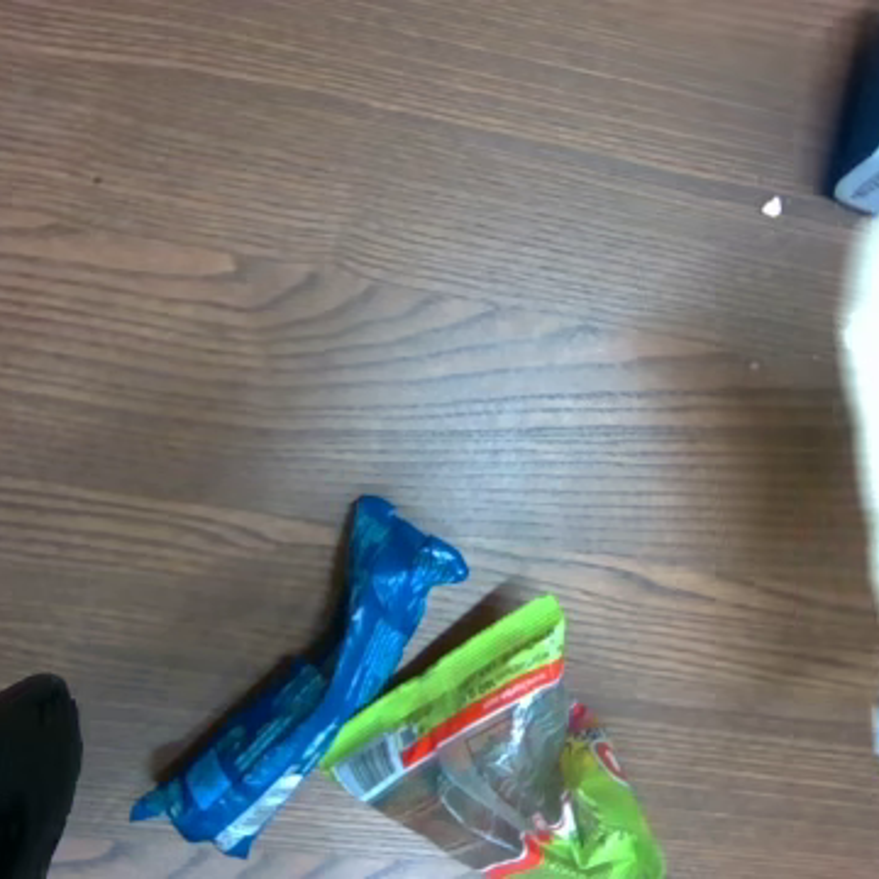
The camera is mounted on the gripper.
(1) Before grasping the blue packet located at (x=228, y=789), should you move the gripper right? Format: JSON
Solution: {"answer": false}
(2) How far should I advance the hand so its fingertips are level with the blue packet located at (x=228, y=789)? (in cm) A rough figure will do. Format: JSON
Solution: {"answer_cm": 17}
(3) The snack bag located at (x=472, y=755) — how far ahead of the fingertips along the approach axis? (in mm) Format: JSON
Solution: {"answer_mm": 179}
